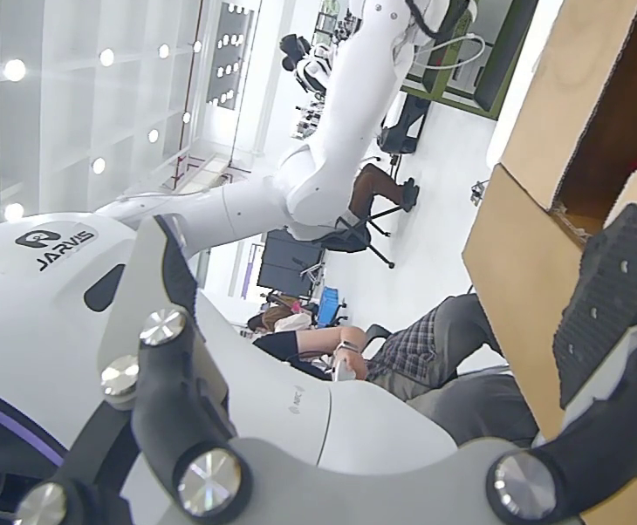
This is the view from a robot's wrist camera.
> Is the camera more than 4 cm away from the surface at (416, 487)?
Yes.
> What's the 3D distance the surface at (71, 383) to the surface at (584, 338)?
39.9 cm.
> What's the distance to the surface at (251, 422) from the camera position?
45.3 cm.
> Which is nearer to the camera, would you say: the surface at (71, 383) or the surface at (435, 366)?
The surface at (71, 383).
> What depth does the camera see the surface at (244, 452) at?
6.9 cm.
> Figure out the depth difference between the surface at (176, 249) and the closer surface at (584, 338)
2.7 cm.
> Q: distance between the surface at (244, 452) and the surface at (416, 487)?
2.6 cm.
